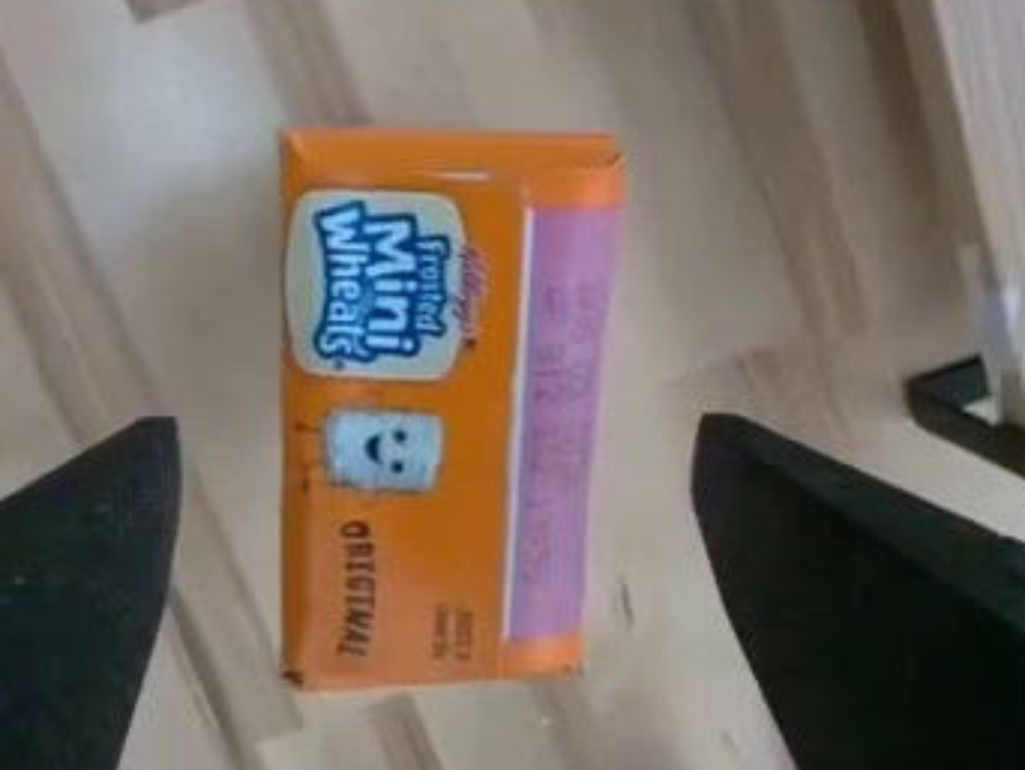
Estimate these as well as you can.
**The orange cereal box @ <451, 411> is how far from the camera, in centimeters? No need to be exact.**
12

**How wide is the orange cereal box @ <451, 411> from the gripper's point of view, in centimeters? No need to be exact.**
4

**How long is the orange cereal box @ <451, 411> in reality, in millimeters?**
67

